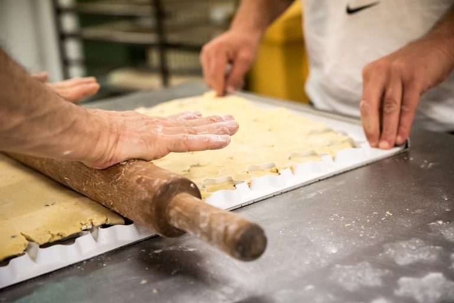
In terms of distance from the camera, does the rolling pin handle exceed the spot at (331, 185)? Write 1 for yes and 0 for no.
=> 0
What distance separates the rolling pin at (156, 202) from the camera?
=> 78.1 centimetres
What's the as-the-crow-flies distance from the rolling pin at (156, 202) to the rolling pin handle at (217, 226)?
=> 9.3 centimetres
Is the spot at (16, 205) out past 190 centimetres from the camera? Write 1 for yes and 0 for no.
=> 0
